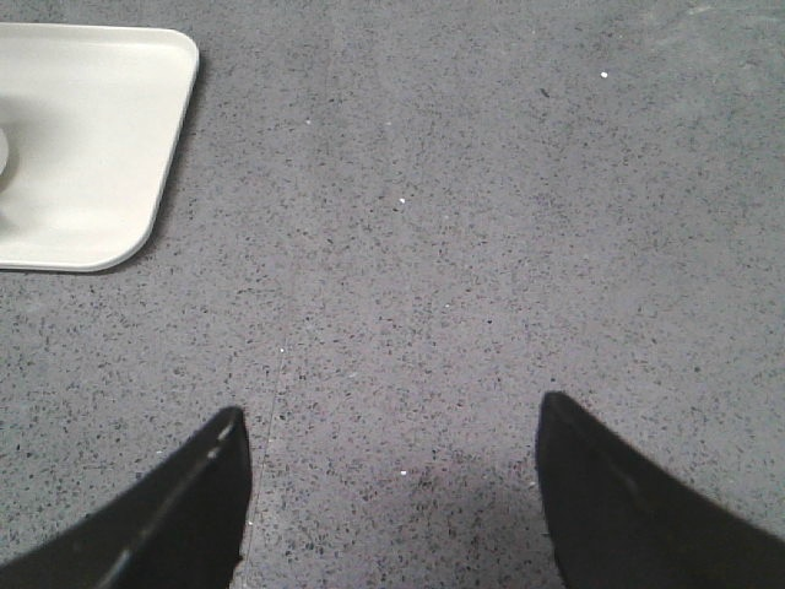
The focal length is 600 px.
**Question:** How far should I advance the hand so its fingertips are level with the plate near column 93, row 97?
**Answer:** 365 mm

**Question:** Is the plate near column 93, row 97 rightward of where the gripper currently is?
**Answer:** no

